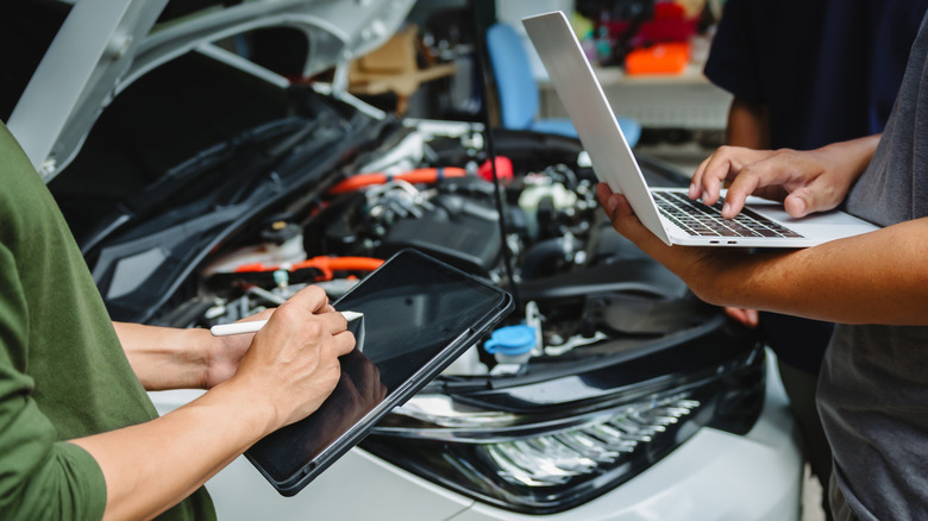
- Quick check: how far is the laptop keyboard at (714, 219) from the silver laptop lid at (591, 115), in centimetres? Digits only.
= 14.2
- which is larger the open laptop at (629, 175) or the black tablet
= open laptop
